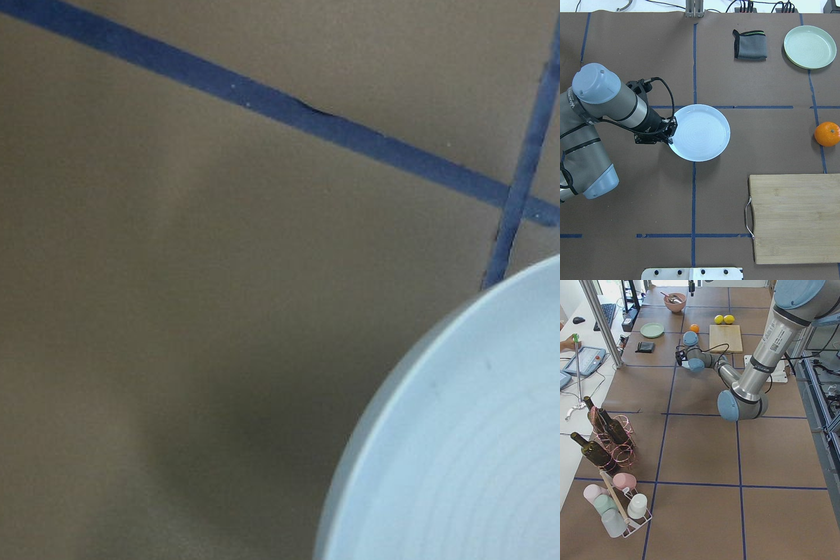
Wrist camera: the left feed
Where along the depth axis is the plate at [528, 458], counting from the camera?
About 185 millimetres.
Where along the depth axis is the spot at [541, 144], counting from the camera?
About 249 millimetres.
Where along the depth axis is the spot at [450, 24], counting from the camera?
About 227 millimetres.
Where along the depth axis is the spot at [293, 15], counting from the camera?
About 203 millimetres.
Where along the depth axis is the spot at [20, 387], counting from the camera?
About 184 millimetres.
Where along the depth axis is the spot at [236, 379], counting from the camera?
About 210 millimetres.
